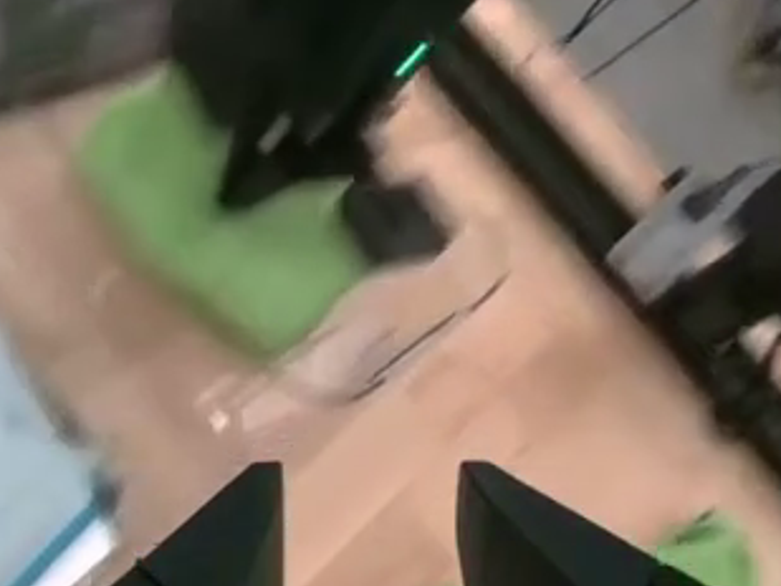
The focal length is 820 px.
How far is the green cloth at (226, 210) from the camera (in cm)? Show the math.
Physical span ≈ 16.0 cm
Opposite edges: (102, 112), (338, 299)
Apparent span = √((338 - 102)² + (299 - 112)²) = 301 px
Depth = focal length · physical span / apparent span = 820 · 16.0 / 301 = 43.6 cm
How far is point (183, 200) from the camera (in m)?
0.437
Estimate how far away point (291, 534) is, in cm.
41.8
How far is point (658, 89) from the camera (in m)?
2.815
